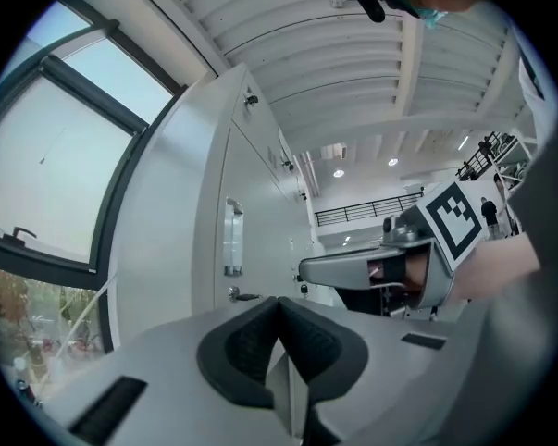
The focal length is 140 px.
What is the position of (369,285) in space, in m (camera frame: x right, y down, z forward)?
(0.082, 0.056, 0.107)

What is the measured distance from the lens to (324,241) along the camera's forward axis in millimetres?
6981

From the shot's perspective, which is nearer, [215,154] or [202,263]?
[202,263]

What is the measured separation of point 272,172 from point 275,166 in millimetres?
57

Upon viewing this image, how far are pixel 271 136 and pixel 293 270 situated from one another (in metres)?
0.492

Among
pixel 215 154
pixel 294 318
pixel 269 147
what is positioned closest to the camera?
pixel 294 318

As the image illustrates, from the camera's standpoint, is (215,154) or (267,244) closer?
(215,154)

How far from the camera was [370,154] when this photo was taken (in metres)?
4.990

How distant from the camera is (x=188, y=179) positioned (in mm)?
164

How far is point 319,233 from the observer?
6.770 m

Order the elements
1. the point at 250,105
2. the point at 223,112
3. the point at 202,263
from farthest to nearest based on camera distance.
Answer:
1. the point at 250,105
2. the point at 223,112
3. the point at 202,263

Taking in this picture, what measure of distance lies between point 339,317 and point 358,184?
7275 mm

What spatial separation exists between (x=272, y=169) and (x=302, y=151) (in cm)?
167.6

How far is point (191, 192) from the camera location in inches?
6.01

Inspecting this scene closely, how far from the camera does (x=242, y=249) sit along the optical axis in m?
0.206

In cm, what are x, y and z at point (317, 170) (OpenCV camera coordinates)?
(170.9, -230.5, 583.4)

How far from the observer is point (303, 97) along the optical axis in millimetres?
1292

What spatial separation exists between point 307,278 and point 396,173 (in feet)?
26.065

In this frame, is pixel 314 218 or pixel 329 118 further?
pixel 314 218

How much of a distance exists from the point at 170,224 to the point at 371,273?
231 millimetres

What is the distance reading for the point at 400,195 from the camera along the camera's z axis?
5399 mm

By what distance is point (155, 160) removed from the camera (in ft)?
0.942

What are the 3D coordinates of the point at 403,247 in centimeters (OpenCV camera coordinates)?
(11.0, 2.1, 9.8)
